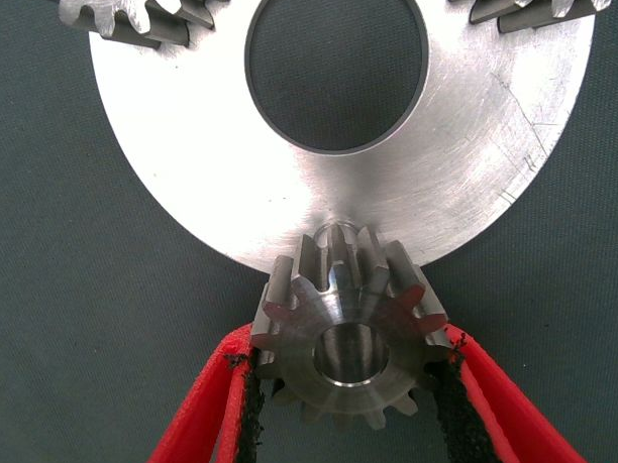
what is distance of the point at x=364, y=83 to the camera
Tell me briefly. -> 11.3 centimetres from the camera.
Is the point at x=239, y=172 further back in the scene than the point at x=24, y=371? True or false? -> false
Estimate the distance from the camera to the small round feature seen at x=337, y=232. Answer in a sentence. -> The camera is 9.9 centimetres from the small round feature seen at x=337, y=232.
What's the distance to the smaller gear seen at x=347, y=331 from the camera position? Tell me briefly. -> 8.2 centimetres, roughly.
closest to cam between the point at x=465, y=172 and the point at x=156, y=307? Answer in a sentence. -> The point at x=465, y=172 is in front.
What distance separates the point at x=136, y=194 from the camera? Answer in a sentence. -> The camera is 12.9 centimetres from the point at x=136, y=194.
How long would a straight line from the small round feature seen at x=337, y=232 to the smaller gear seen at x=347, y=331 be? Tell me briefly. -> Approximately 2.7 centimetres.
